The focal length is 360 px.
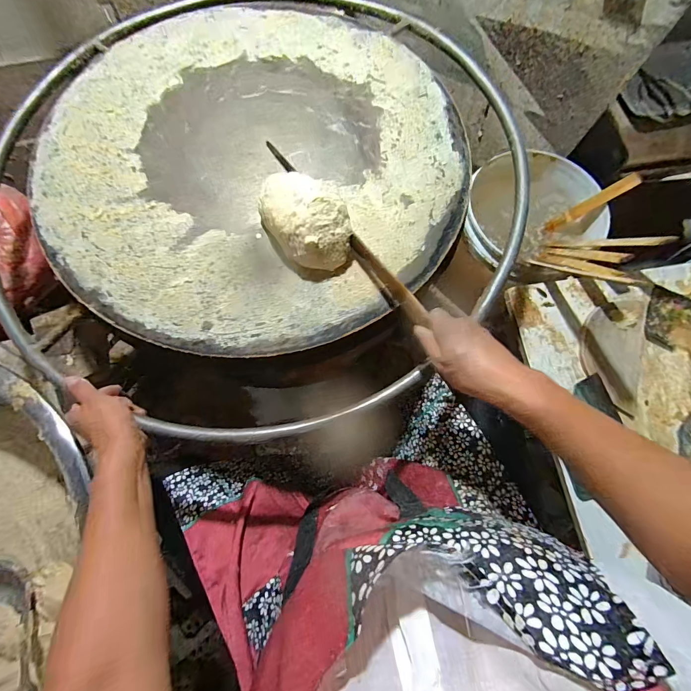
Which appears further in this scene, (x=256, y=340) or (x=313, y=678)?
(x=256, y=340)

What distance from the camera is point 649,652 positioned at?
17.8 centimetres

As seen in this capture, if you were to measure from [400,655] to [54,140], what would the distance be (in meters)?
0.731

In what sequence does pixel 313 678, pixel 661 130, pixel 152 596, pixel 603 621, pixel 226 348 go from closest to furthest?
pixel 313 678 → pixel 603 621 → pixel 152 596 → pixel 226 348 → pixel 661 130

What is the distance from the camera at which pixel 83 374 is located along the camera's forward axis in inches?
23.04

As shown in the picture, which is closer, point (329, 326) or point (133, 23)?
point (329, 326)

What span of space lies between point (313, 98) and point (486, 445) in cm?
59.0

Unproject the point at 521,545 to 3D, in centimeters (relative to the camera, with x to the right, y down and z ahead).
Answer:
(11.5, 13.0, 24.1)

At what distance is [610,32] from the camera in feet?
2.072

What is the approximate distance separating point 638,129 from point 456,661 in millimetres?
1354

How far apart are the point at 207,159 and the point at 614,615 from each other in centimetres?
62.3

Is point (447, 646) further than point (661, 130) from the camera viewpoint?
No

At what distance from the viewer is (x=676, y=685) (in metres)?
0.174

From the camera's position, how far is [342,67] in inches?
22.64

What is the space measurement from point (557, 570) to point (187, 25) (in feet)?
2.882

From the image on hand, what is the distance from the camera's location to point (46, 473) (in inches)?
21.78

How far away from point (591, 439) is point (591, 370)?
387mm

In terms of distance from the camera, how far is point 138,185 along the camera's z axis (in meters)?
0.489

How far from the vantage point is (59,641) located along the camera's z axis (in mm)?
275

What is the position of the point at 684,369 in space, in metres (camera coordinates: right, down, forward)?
(0.591, 0.039, 0.646)

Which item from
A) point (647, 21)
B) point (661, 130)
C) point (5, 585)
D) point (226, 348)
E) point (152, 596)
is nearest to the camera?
point (152, 596)

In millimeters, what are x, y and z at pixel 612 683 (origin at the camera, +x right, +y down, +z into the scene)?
(120, 152, 170)

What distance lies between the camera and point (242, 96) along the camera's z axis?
542mm
